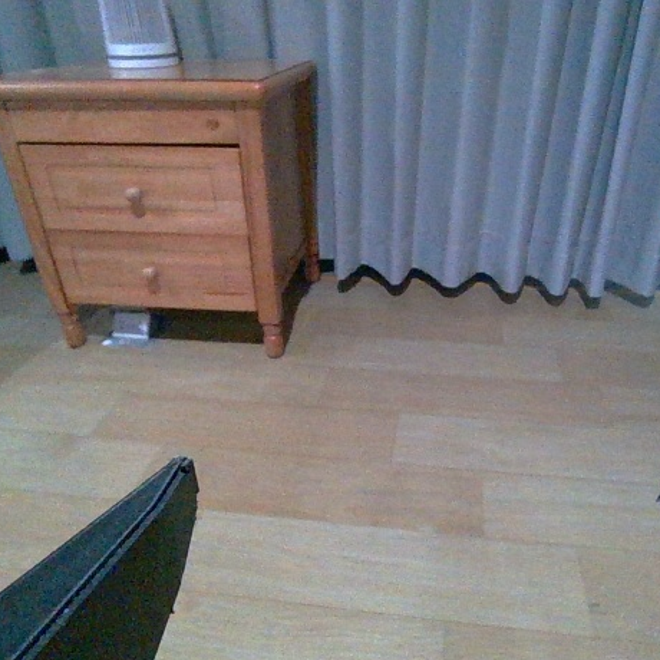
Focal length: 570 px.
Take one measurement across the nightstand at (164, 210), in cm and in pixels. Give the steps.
Physical size ≈ 53.0 cm
Edges: (22, 214), (313, 207)
Size in the image = √((313 − 22)² + (214 − 207)²) = 291 px
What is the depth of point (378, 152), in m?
1.115
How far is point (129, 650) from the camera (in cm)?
8.0
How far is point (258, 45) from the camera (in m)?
1.040
